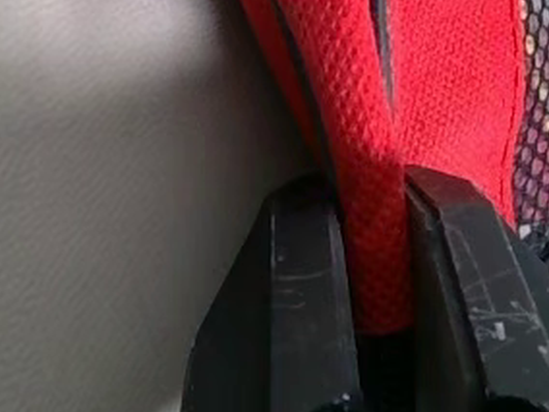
> Looking at this photo, what's the depth of the spot at (451, 157)?
5.1 in
> Say how far the spot at (451, 157) is from the spot at (122, 58).
2.6 in
> If I'm looking through this camera, how far away is the spot at (389, 231)?
3.2 in
> From where this photo was taken, how far away is the spot at (101, 385)?
3.4 in
